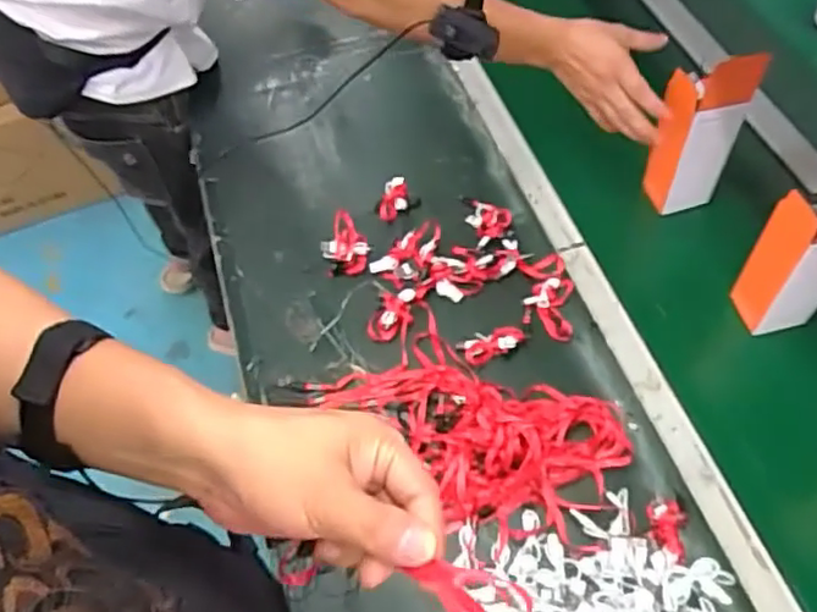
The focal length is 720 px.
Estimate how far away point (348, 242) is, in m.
0.92
